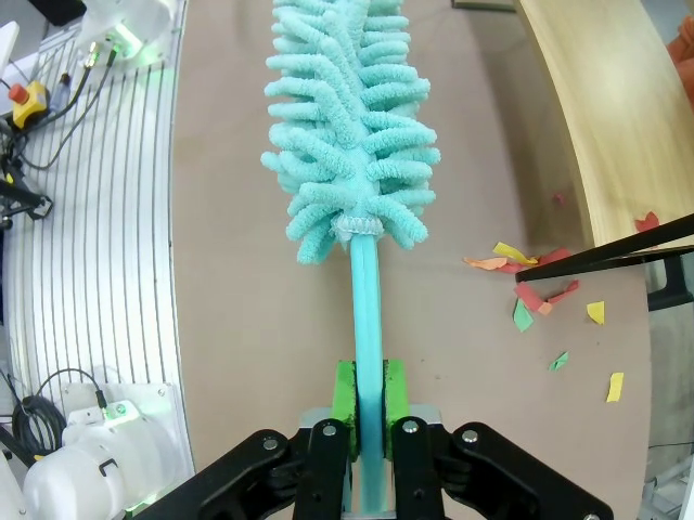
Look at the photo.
Operator: What's the distance to the handle near <368, 314> from the camera position in inches?
Robot: ~5.2 in.
Operator: Camera distance of the surface at <641, 62> in inches?
Robot: ~11.1 in.
Operator: For this photo, is the surface at <132, 250> or the surface at <330, 278> closer to the camera?
Robot: The surface at <330, 278>.
Operator: How far from the camera would you say the surface at <493, 210> is in inches?
Robot: ~17.0 in.
Operator: Give me the range from the camera to the surface at <517, 194>. Answer in inches.
Robot: ~17.0 in.
Operator: Find the depth of the surface at <575, 358>. Answer in inches.
Robot: ~16.1 in.
Operator: Has the surface at <243, 86> got more than 28 in of space between it and the camera?
Robot: No.
